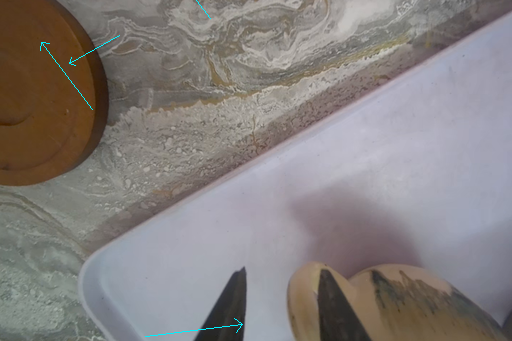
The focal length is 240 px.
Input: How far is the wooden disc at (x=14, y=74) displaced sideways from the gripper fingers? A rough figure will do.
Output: left: 149 millimetres
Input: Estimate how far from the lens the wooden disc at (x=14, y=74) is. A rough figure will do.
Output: approximately 134 millimetres
